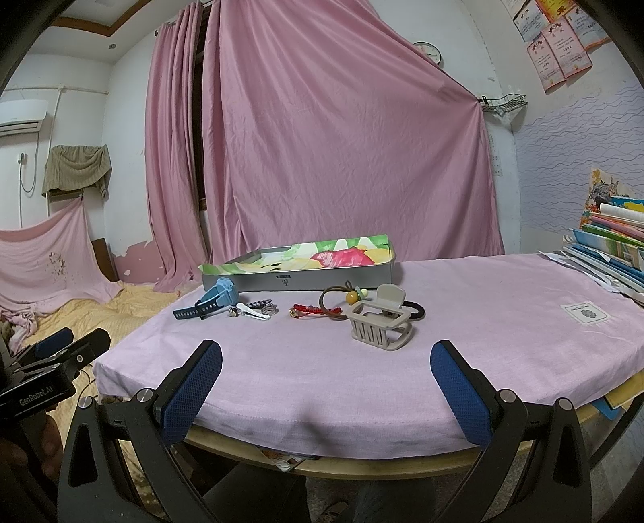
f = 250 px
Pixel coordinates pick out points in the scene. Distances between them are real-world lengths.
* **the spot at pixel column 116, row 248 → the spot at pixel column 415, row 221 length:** 102 inches.
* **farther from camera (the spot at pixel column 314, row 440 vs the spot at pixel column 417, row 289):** The spot at pixel column 417, row 289.
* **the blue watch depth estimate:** 13 inches.
